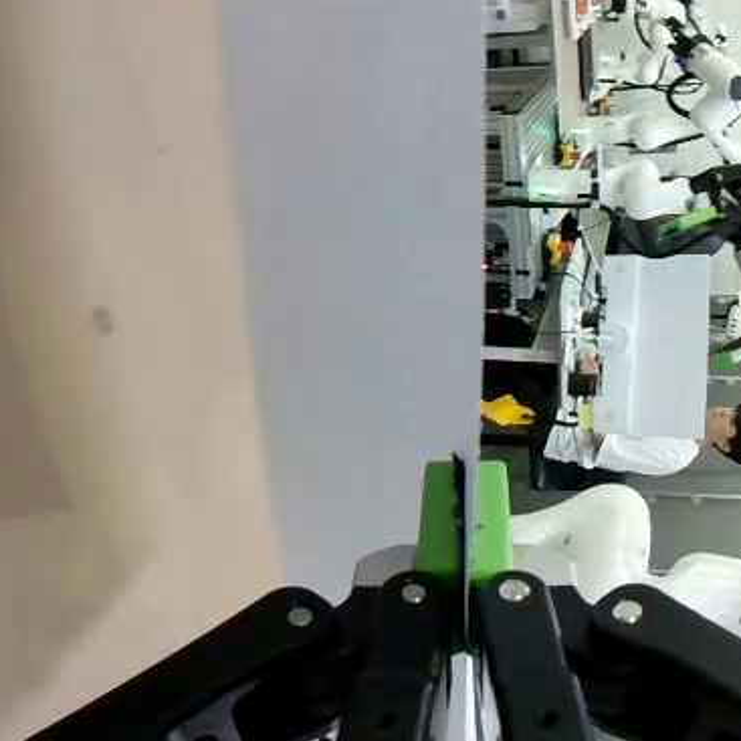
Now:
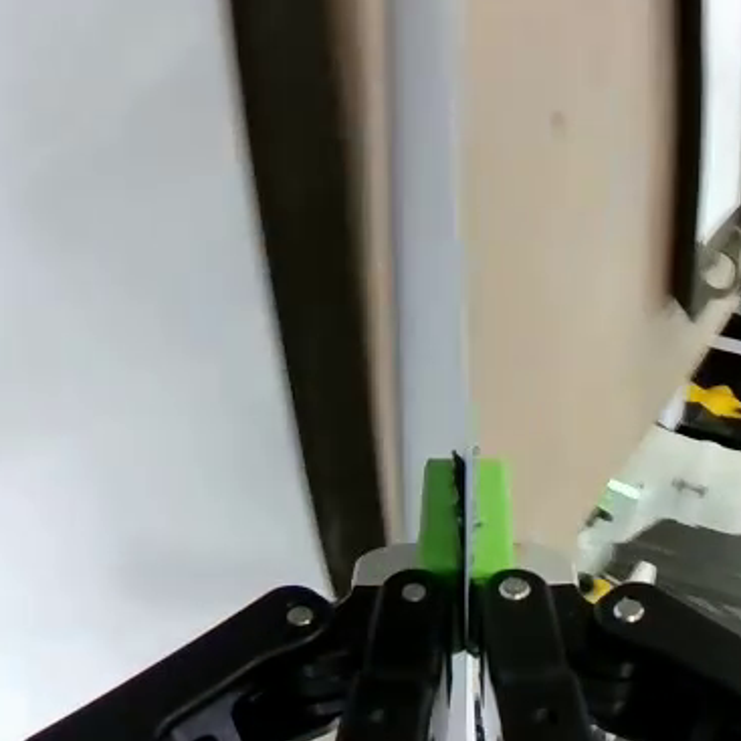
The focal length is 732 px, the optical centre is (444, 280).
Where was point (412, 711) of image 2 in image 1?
on the gripper
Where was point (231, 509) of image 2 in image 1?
out of view
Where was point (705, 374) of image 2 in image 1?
[491, 386]
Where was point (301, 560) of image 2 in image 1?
out of view
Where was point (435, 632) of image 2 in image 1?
on the gripper
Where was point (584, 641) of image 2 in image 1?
on the gripper
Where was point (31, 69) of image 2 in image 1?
out of view
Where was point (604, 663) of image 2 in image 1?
on the gripper
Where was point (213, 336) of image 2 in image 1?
out of view
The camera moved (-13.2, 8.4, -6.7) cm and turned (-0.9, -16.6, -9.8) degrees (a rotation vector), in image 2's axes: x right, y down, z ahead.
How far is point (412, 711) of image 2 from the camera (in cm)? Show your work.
In image 1: it moves with the camera, so can't triangulate
Estimated depth ≈ 8.1 cm
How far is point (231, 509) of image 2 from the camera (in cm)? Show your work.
In image 1: out of view, so can't triangulate
Estimated depth ≈ 25.5 cm
